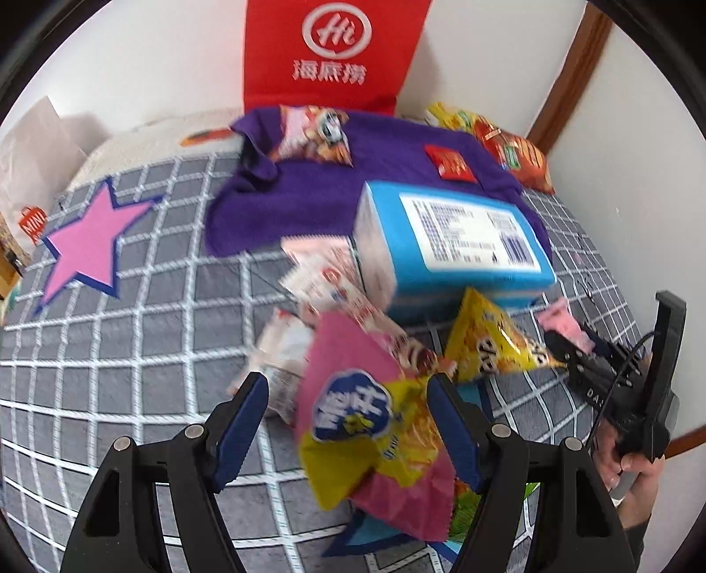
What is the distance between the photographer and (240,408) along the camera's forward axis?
0.08 meters

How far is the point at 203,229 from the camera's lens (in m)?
0.20

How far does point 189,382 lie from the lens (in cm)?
14.3

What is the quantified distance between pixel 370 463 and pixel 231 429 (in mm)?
61

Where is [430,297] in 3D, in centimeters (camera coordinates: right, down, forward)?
(5.1, -0.5, 16.3)

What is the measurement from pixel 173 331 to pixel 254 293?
0.06 metres

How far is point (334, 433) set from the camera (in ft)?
0.34

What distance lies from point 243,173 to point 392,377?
0.19m

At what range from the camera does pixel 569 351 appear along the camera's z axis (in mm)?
185

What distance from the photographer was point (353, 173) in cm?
27.0

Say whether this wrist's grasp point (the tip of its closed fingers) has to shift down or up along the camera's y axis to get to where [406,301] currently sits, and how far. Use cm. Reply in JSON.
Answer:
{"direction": "up", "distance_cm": 3.8}

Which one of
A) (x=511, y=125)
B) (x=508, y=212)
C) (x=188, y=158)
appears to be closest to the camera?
(x=508, y=212)

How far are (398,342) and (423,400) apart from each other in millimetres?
43

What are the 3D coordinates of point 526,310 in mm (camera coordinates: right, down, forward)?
(176, 4, 226)

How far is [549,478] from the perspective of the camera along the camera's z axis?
0.05 meters

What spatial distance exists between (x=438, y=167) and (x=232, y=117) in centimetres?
32.2

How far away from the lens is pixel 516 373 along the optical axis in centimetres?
19.1

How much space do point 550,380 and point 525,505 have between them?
116 mm

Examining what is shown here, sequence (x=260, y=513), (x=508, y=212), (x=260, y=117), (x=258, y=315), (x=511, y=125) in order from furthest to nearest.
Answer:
(x=511, y=125) > (x=260, y=117) > (x=508, y=212) > (x=258, y=315) > (x=260, y=513)

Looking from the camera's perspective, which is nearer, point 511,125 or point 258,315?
point 258,315

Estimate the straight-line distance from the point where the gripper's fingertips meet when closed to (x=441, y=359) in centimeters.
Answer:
7.2

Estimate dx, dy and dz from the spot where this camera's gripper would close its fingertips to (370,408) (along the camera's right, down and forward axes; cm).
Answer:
(0.9, 0.7, -2.6)

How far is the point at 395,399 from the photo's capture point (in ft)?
0.36

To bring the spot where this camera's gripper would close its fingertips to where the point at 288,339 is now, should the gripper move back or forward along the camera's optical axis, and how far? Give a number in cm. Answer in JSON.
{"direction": "forward", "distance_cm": 2.9}

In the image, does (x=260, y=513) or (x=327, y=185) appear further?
(x=327, y=185)

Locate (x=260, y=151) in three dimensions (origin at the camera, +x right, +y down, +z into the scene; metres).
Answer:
(-0.089, -0.159, 0.235)
